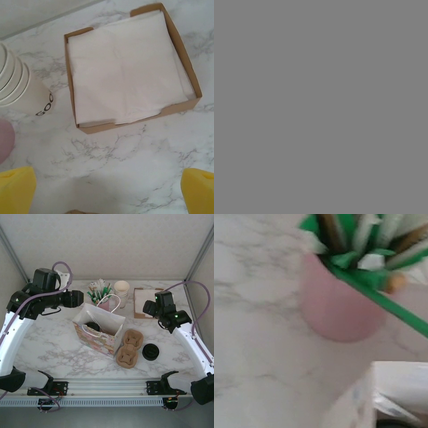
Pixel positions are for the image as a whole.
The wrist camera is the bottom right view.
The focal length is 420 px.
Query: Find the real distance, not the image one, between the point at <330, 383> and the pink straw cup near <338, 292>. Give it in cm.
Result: 14.6 centimetres.
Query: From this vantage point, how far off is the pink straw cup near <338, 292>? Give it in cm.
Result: 35.1 centimetres.
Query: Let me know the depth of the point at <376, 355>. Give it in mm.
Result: 479 millimetres.
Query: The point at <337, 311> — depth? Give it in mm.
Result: 392 millimetres.
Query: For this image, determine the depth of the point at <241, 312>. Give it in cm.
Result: 48.3 centimetres.
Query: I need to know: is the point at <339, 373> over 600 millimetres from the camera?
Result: No.
